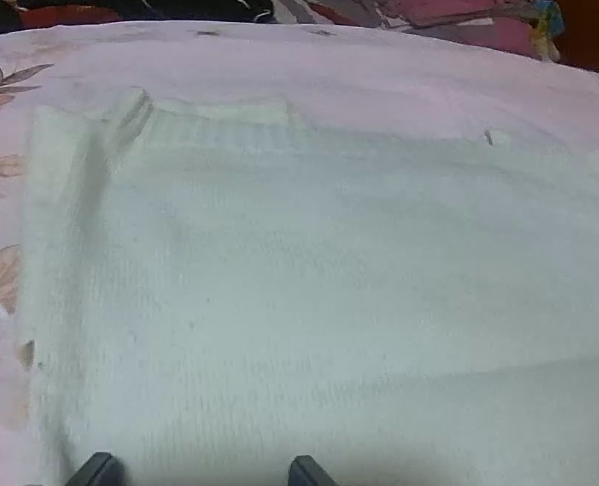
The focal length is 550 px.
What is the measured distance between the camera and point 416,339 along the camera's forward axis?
0.687ft

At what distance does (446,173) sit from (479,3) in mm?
1203

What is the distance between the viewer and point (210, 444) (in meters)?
0.160

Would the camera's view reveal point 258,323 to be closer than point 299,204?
Yes

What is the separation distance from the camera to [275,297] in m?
0.212

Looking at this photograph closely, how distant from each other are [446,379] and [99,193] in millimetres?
172

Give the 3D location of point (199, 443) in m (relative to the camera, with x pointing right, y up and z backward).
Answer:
(-0.031, -0.062, -0.160)

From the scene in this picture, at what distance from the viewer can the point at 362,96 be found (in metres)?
0.367

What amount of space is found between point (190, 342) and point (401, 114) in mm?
235

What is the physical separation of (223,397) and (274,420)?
0.062 ft

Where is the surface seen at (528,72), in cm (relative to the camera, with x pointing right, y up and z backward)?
(23.4, 17.8, -50.1)

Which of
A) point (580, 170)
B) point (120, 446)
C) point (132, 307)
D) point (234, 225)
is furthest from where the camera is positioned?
point (580, 170)

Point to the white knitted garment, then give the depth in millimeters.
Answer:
(351, 299), 219 millimeters

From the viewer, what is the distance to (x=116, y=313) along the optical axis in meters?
0.193

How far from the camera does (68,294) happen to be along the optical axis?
0.196 metres

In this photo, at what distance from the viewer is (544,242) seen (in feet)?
0.907

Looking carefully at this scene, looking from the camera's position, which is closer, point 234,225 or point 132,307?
point 132,307

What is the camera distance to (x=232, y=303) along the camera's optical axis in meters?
0.206

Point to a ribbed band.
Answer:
(219,112)
